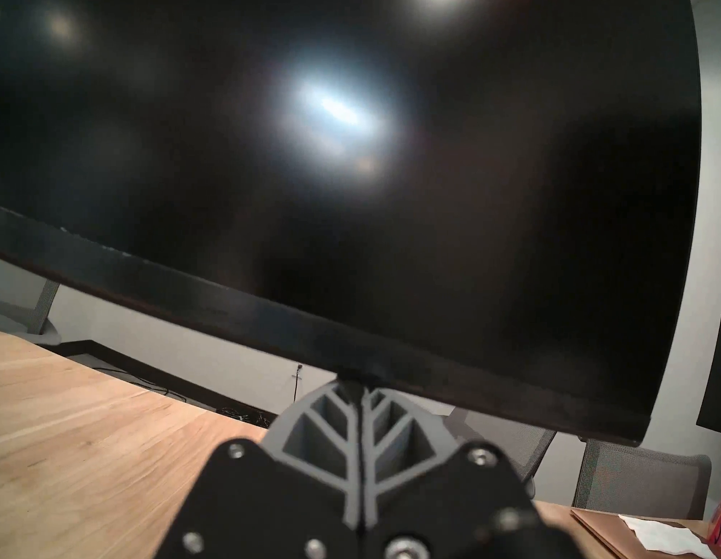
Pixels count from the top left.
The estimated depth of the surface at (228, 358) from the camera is 234 centimeters.
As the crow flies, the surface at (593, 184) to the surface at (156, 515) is 39 centimeters.
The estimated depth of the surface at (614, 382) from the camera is 12 centimeters.
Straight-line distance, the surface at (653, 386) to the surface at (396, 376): 11 centimeters.
